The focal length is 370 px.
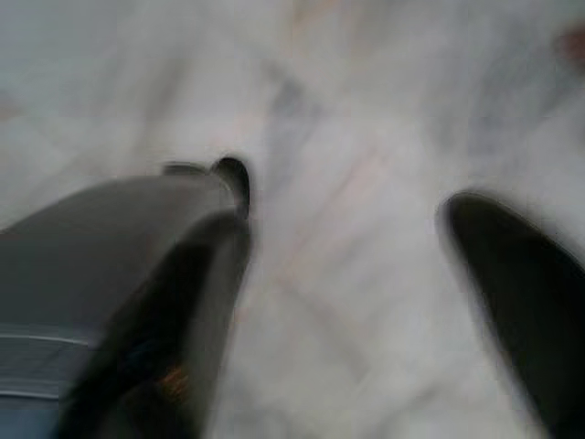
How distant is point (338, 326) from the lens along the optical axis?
2.250 feet

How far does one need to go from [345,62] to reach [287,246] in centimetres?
32.5

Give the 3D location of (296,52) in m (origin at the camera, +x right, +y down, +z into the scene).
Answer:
(0.005, -0.272, 0.608)

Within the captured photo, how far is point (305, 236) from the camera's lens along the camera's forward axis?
652mm

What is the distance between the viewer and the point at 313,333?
687 millimetres

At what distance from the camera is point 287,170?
633mm

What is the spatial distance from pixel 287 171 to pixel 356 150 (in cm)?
12.4

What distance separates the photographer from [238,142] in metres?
0.62

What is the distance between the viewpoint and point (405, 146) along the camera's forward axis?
0.64m

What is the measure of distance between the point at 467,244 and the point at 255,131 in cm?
56.2

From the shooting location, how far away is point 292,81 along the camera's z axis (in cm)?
61.4

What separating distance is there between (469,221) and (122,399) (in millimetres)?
83

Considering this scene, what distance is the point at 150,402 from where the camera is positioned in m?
0.07

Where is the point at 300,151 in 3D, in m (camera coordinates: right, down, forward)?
(0.012, -0.113, 0.629)

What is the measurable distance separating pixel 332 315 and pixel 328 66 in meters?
0.44

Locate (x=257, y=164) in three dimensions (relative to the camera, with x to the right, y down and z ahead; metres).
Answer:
(-0.061, -0.091, 0.629)

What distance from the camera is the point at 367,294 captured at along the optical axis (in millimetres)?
676

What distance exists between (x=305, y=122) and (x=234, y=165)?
140mm
